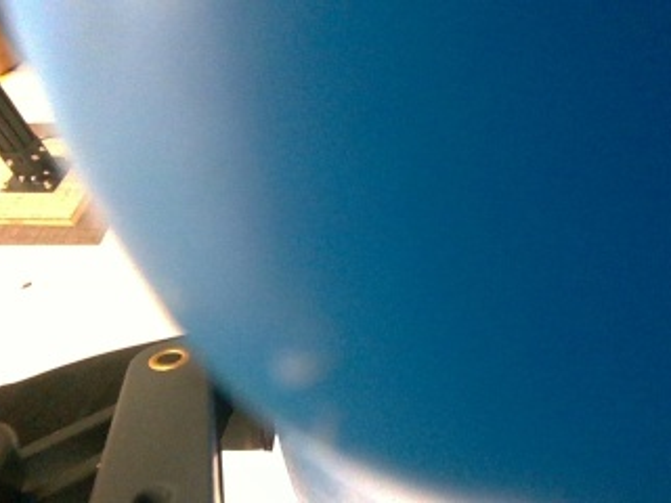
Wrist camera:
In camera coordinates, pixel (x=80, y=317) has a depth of 1.1 metres.
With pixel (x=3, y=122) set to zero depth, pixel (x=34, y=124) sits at 0.4 metres.
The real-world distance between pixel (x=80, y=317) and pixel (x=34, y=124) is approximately 1.0 metres.
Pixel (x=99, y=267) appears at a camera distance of 1.2 metres.
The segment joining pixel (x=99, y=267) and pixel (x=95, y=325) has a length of 0.2 metres.
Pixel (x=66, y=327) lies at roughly 1.1 metres from the camera.
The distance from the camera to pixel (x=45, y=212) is 1.4 metres.
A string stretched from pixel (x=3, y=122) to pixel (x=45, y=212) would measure 0.3 metres.
